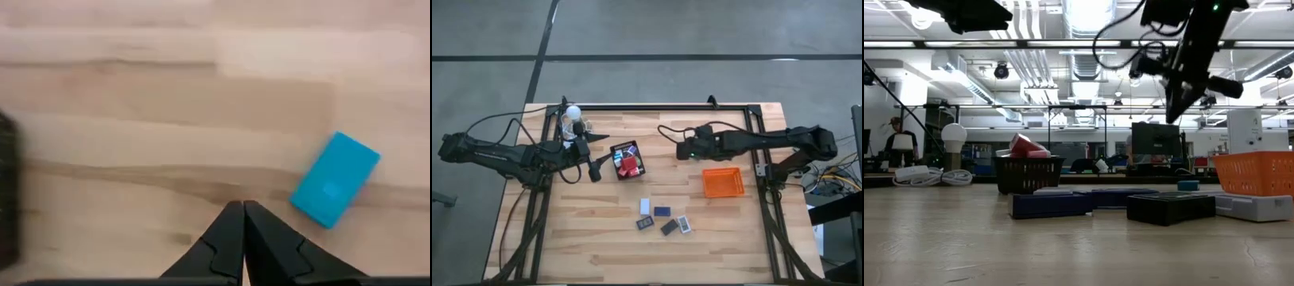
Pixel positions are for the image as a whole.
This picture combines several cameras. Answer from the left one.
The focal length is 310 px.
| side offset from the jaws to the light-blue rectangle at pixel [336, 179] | right: 2.8 inches |
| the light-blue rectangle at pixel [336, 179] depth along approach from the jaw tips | 4.1 inches |
